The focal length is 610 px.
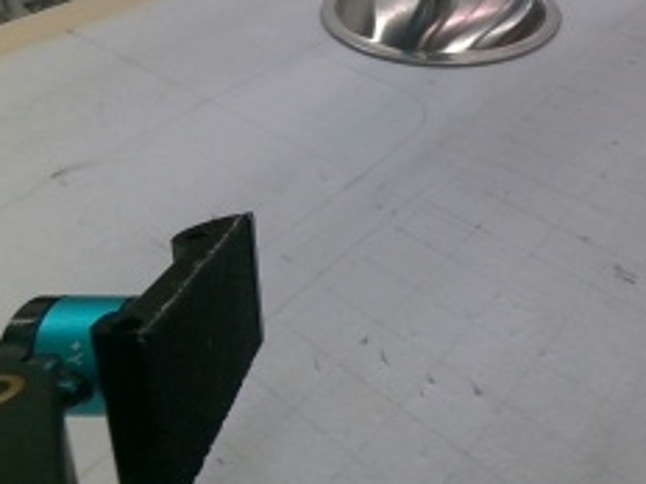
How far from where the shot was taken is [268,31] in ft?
1.210

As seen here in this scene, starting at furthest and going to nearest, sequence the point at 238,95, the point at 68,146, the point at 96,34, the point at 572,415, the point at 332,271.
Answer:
the point at 96,34 → the point at 238,95 → the point at 68,146 → the point at 332,271 → the point at 572,415

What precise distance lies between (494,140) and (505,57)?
0.261ft

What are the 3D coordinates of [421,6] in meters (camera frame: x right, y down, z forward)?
(0.061, -0.144, 0.361)

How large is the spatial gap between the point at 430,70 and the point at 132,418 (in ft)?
0.928

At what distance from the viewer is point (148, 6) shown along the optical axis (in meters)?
0.404

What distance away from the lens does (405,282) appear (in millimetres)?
215

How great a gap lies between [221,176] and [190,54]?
12.1 centimetres

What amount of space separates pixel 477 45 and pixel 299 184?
0.486ft

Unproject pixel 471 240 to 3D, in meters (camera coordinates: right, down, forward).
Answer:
(0.057, -0.001, 0.227)

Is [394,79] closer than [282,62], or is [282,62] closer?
[394,79]

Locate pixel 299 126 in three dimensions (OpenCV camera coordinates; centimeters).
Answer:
(-1.0, -5.5, 29.2)

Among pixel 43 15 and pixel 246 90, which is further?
pixel 43 15

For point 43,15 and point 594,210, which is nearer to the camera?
point 594,210

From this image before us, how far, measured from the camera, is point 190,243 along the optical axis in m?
0.098

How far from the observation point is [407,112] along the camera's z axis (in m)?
0.295

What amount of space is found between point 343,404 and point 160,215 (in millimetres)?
115

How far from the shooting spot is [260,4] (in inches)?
15.70

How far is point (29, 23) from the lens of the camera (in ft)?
1.342

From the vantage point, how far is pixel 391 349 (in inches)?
7.67

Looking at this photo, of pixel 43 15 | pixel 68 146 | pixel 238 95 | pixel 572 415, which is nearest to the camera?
pixel 572 415

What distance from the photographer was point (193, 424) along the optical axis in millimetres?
85

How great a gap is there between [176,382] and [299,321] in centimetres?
12.7
